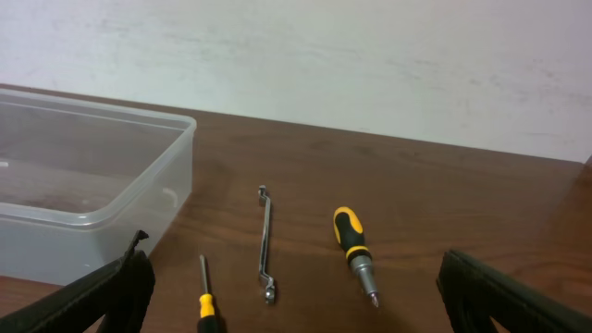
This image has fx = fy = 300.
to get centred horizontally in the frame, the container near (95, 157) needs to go right.
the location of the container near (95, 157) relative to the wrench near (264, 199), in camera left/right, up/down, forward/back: 20.8 centimeters to the left, 5.4 centimeters up and 2.2 centimeters back
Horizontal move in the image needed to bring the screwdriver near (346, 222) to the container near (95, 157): left.
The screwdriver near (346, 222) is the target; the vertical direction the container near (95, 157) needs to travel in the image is down.
